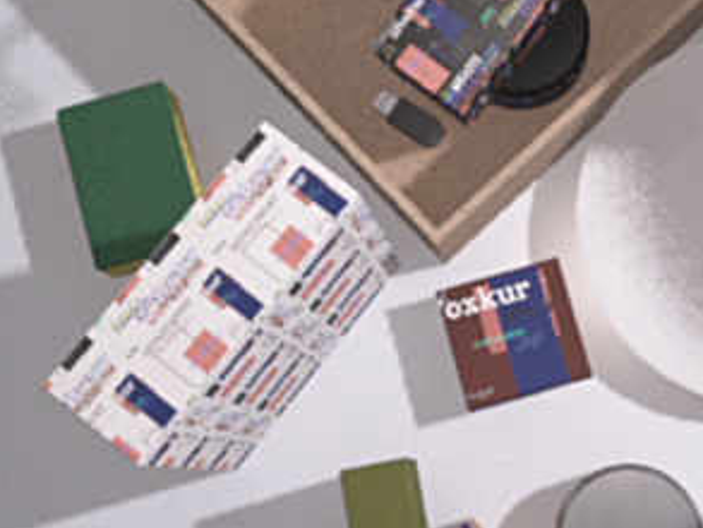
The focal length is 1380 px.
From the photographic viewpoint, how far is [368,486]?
0.746 m

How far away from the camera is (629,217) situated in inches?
32.06

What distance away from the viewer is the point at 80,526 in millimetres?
838

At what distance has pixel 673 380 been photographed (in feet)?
2.562

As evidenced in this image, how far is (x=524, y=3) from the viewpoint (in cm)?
73.5

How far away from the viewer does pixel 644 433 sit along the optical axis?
80.3cm
